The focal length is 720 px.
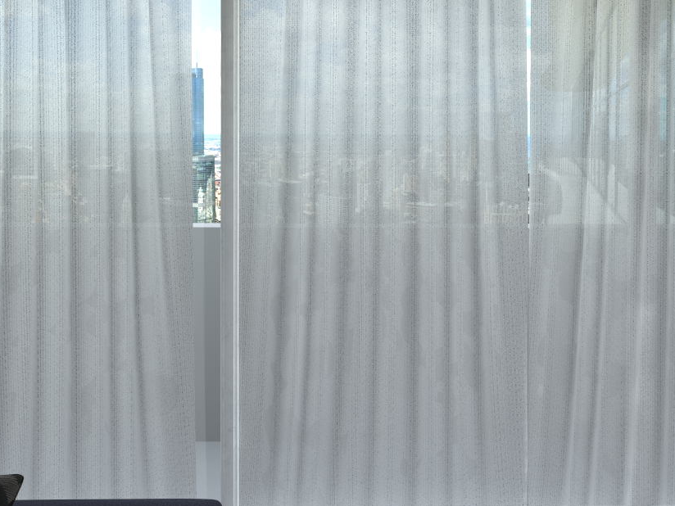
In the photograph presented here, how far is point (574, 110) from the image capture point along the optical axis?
2704mm

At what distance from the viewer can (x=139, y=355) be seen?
2.84m

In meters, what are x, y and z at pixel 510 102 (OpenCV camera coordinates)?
(0.66, -0.58, 2.72)

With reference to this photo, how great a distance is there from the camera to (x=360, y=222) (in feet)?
9.17

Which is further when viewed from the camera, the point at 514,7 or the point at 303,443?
the point at 303,443

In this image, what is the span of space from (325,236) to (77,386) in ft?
3.63

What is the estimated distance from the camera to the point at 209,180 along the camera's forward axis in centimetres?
291

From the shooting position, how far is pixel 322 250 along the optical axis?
282 cm

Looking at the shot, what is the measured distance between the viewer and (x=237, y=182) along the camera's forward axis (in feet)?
9.47

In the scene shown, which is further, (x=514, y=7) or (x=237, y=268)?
(x=237, y=268)

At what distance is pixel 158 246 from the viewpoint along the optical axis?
285 centimetres

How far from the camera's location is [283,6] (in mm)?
2709

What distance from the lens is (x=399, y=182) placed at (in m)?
2.78

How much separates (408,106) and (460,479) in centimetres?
147

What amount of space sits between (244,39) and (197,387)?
4.60 ft

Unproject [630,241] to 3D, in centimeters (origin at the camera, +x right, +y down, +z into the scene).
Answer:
(112, -4, 276)

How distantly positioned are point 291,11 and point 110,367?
1528 mm

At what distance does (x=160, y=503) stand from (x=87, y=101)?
1.48 meters

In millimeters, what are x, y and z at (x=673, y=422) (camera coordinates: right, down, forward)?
(1331, 666, 2900)

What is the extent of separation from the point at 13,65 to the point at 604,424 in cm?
267
